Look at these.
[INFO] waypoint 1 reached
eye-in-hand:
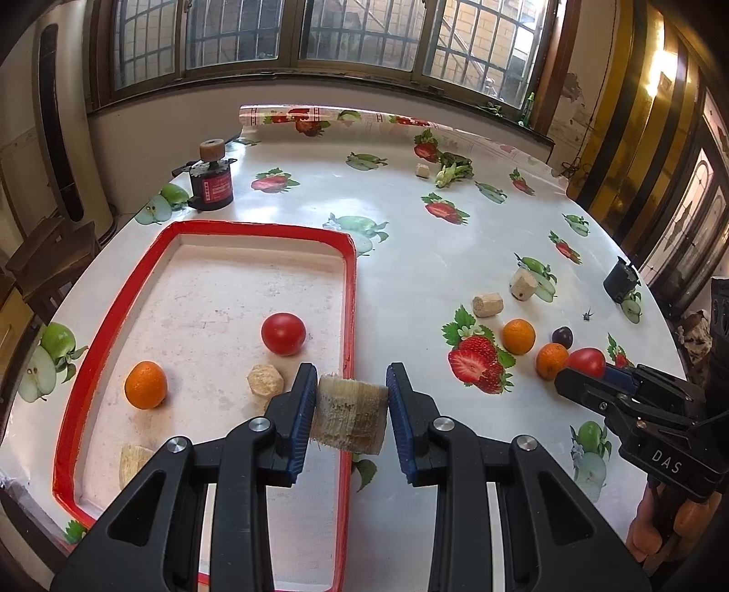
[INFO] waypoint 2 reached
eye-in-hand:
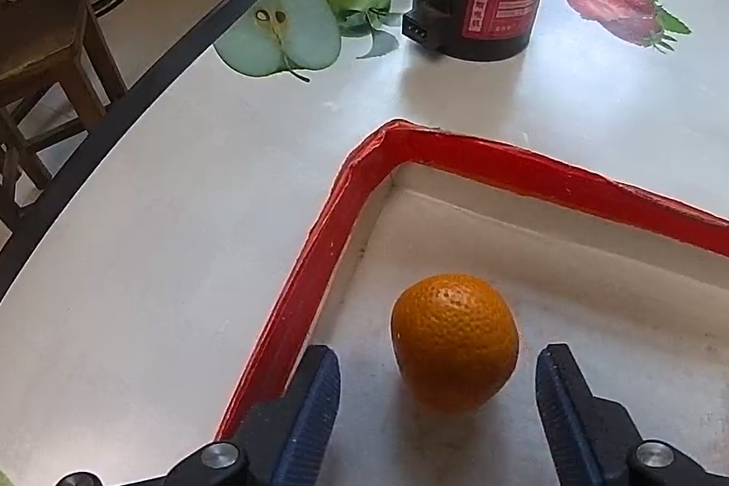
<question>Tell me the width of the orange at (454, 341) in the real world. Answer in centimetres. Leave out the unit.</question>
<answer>2.9</answer>
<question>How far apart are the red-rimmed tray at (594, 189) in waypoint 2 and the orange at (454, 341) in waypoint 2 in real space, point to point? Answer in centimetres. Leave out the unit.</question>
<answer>6.8</answer>
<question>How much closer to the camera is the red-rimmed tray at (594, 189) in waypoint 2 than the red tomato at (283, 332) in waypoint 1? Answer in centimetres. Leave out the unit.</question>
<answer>4.5</answer>
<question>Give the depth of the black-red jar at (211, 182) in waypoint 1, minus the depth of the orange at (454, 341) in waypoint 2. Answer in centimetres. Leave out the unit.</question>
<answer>19.1</answer>
